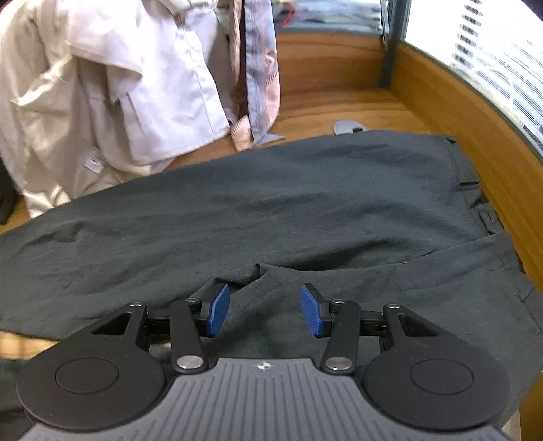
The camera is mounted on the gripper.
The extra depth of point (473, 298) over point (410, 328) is five inches.
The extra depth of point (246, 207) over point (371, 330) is seven inches.
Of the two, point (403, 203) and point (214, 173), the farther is point (214, 173).
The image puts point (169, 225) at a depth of eleven inches.
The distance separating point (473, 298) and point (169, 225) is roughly fourteen inches.
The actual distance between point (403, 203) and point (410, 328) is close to eight inches.
